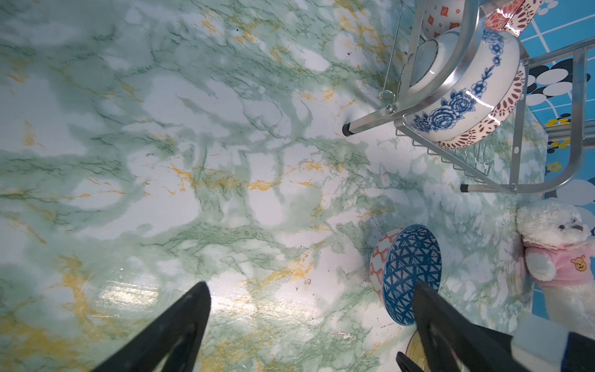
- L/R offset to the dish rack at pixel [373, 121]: right: 0.076m
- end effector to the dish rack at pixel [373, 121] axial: 0.177m
